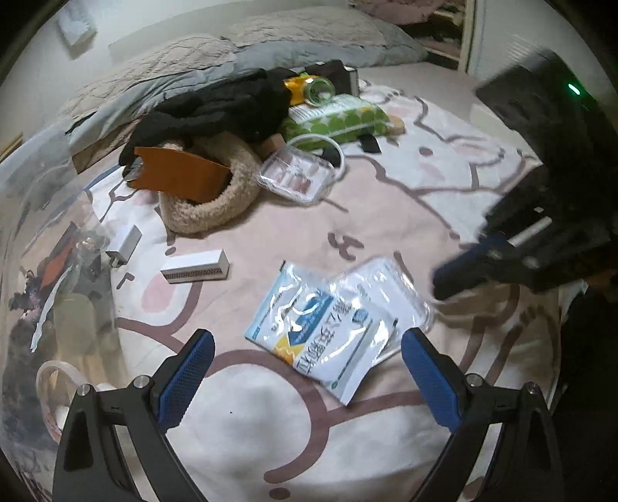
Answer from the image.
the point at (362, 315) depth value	6 in
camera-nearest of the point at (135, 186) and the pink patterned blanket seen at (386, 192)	the point at (135, 186)
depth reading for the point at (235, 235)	9 in
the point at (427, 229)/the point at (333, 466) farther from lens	the point at (427, 229)
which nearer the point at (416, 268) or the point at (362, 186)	the point at (416, 268)
